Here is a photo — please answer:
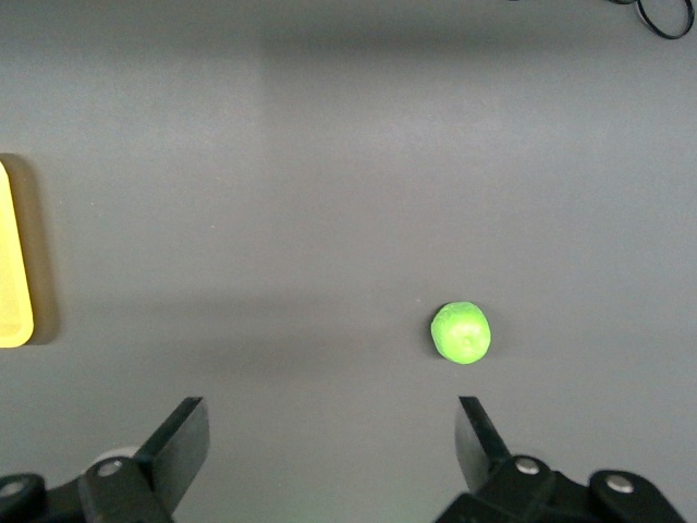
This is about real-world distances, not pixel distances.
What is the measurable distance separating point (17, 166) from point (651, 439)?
3.162ft

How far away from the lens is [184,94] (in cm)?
53.4

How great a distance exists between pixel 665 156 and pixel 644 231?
0.324 ft

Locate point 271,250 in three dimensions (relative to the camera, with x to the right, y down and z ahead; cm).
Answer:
(-10.7, -1.8, 56.9)

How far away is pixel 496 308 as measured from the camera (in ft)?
1.90

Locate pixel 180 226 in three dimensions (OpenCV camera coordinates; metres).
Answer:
(-0.230, -0.050, 0.565)

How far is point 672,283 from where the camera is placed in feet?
1.86

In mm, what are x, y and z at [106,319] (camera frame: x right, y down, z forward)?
(-346, 80, 591)

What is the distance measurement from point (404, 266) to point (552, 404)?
297 millimetres

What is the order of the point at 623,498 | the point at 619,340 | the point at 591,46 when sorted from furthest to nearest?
1. the point at 619,340
2. the point at 591,46
3. the point at 623,498

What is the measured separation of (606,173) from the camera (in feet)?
1.78

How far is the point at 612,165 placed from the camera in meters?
0.54

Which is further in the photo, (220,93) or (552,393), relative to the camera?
(552,393)

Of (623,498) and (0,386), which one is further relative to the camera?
(0,386)

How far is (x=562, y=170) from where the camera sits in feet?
1.78

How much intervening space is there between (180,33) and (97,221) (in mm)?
269

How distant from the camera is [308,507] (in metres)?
0.64

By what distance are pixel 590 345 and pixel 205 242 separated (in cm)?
55.2

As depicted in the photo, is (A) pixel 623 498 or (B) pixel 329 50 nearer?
(A) pixel 623 498

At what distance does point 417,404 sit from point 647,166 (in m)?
0.44

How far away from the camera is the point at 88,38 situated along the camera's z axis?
524 mm

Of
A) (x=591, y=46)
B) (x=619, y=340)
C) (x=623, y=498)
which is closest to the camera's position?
(x=623, y=498)

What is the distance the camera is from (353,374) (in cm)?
59.9
